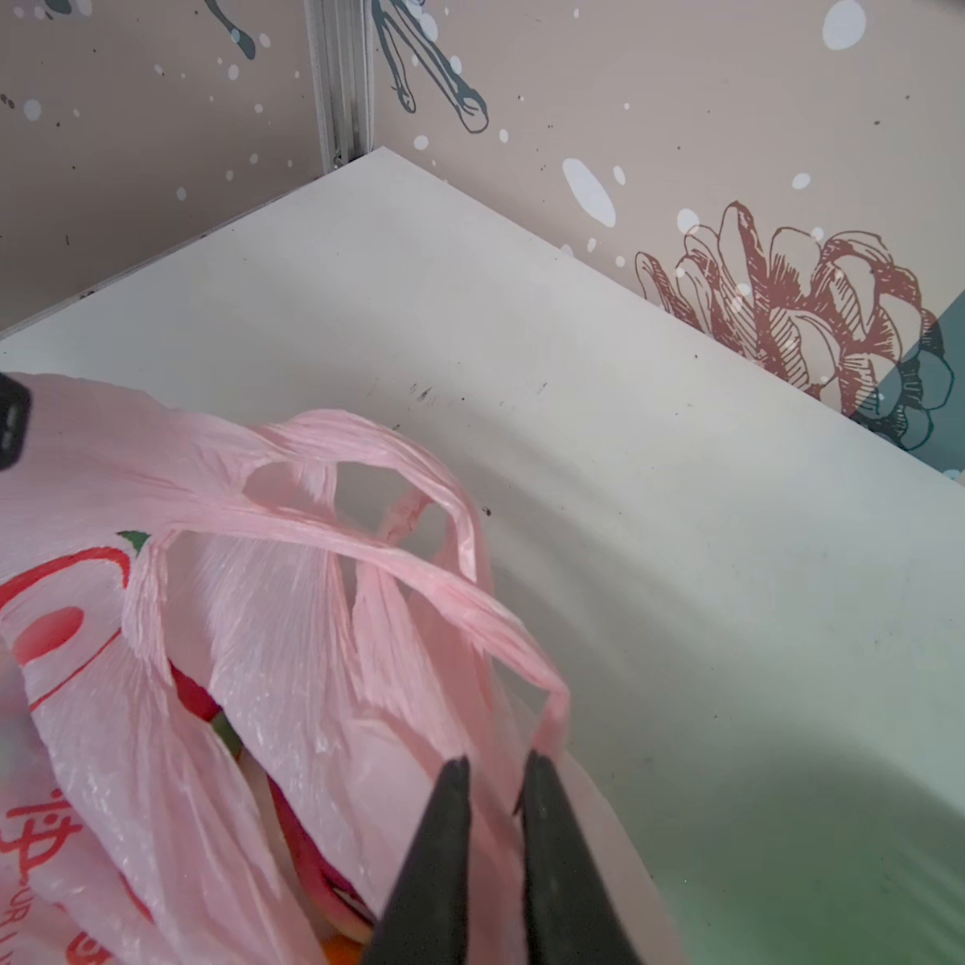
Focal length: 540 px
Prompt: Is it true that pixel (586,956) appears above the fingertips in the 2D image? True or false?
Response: false

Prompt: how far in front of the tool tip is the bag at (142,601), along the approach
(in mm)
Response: approx. 57 millimeters

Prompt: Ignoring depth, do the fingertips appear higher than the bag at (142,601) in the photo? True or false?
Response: false

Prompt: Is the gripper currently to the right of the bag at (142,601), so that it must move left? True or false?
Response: true

